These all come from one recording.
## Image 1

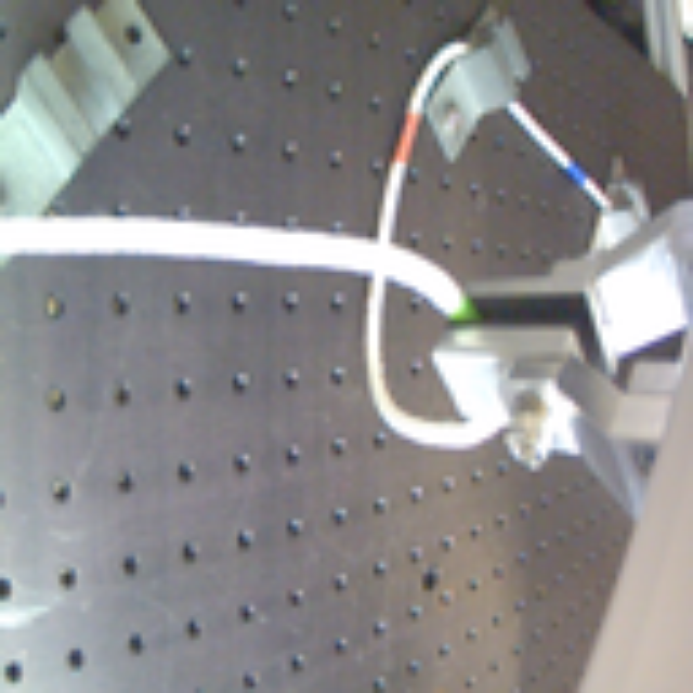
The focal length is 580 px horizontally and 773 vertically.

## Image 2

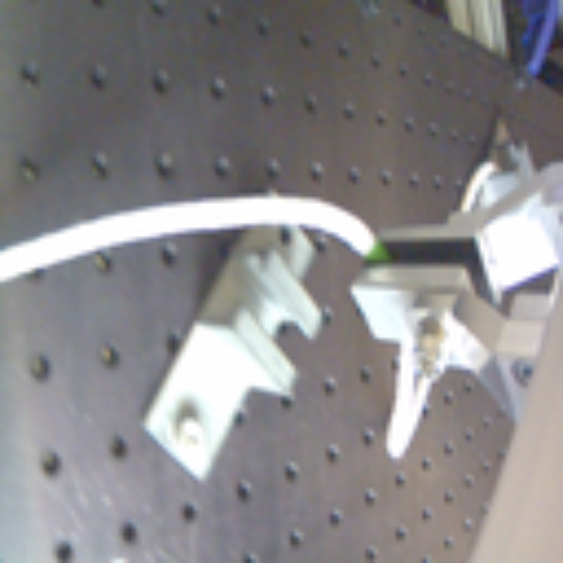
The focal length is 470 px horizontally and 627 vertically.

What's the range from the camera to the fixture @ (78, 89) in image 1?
approximately 17.1cm

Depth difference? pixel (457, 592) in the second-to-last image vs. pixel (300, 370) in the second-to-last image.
approximately 6.9cm

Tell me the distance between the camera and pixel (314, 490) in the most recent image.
approximately 22.3cm

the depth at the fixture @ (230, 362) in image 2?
approximately 19.0cm

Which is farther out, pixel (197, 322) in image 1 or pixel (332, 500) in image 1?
pixel (332, 500) in image 1

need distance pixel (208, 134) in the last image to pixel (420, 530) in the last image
approximately 21.7cm

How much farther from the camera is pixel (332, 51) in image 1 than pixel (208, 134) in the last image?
7.9cm

